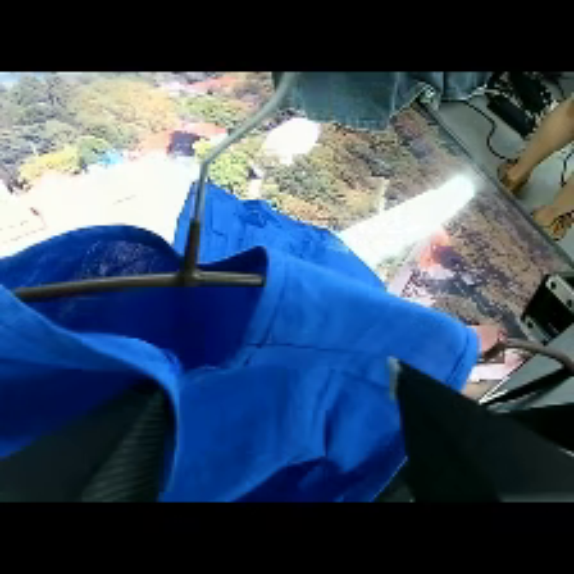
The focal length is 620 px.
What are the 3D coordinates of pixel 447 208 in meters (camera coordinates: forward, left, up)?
(0.940, -0.274, 0.135)

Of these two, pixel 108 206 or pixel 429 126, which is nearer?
pixel 108 206

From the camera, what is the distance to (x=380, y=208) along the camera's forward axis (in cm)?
88.9

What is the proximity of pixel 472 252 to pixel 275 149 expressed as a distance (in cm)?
32.5

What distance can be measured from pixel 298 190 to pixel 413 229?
0.179 metres

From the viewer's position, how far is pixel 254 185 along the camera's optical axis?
32.69 inches

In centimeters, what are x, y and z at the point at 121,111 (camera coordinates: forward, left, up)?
(81.5, 19.3, 24.6)

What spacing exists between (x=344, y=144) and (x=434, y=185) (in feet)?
0.510

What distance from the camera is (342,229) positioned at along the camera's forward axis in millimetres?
843

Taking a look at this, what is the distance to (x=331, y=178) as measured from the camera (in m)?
0.889

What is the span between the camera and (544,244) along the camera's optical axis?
0.975 metres

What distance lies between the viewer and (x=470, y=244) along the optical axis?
91.2cm

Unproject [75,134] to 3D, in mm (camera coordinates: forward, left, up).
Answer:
(766, 239, 203)

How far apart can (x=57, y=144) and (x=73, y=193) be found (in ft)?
0.251

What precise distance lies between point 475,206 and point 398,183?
13.6cm

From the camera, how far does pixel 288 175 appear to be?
33.90 inches

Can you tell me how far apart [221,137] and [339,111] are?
22.0cm

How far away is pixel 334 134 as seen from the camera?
944 millimetres

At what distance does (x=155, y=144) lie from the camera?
80.3 centimetres
